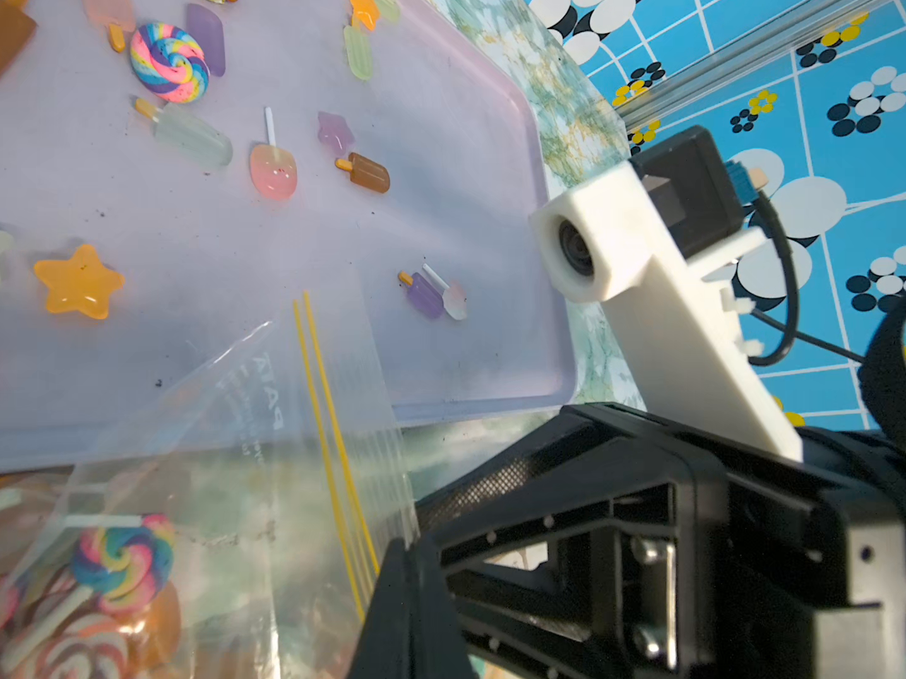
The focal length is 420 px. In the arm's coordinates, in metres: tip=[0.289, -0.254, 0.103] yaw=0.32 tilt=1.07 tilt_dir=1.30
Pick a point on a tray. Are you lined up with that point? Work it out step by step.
Tray: at (37, 151)
Going straight down, the gripper lands at: (231, 534)
Error right in the image: about -0.080 m
Error up in the image: about 0.110 m
Image right, in the arm's axes = (cos(yaw), sin(yaw)) = (cos(0.32), sin(0.32)) = (0.949, 0.315)
Image up, in the arm's axes = (-sin(yaw), cos(yaw)) = (-0.315, 0.949)
Move = error right * image right + error up * image up = -0.080 * (0.949, 0.315) + 0.110 * (-0.315, 0.949) = (-0.111, 0.079) m
New position = tip + move = (0.289, -0.254) + (-0.111, 0.079) = (0.178, -0.175) m
Distance to move = sqrt((-0.111)^2 + 0.079^2) = 0.136 m
Lined up (within 0.02 m)? 0.136 >= 0.02, so no
